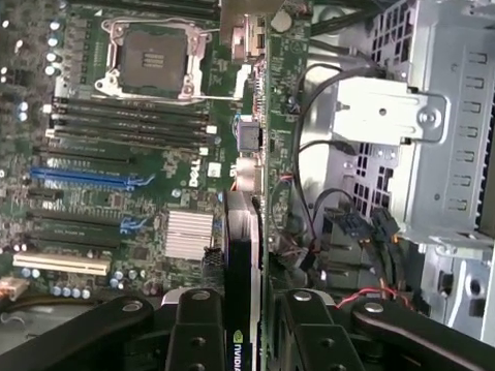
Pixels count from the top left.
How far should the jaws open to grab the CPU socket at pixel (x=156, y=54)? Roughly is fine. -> 86 mm
